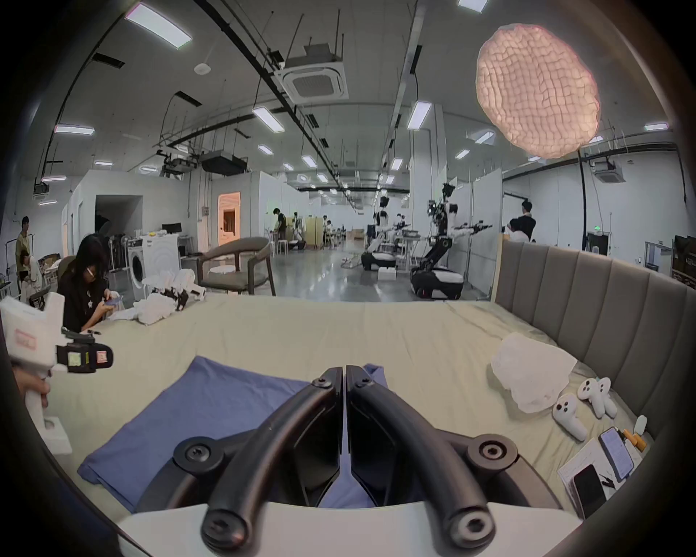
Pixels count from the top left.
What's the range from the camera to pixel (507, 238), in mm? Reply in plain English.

Relative to the camera, pixel (507, 238) sits at a depth of 859 mm.

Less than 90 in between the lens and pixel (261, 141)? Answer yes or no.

no

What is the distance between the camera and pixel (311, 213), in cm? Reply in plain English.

The estimated depth of pixel (311, 213) from the camera is 740.0 cm.

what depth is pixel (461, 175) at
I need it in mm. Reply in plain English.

The camera is separated from pixel (461, 175) by 6140 mm.

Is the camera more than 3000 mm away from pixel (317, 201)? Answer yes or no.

yes

